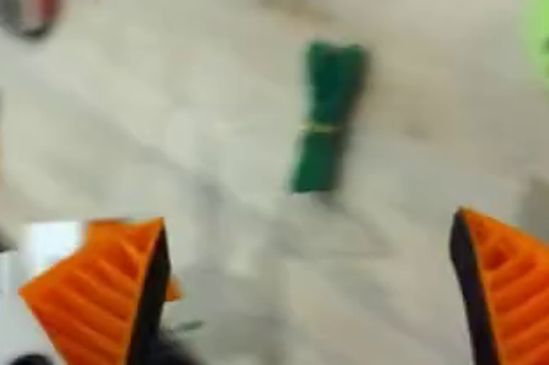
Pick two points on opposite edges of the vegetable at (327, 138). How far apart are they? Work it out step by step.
Physical size: about 9.4 cm
Edge pixels: (321, 192), (339, 45)
Size in the image = sqrt((339 - 321)^2 + (192 - 45)^2) = 148 px
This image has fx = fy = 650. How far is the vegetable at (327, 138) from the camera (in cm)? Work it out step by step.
Depth = focal length * physical size / size in the image = 650 * 9.4 / 148 = 41.3 cm
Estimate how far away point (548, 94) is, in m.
0.33
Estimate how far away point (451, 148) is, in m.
0.37
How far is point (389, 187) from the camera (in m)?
0.40
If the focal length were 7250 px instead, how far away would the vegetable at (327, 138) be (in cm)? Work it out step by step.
Depth = focal length * physical size / size in the image = 7250 * 9.4 / 148 = 460.5 cm
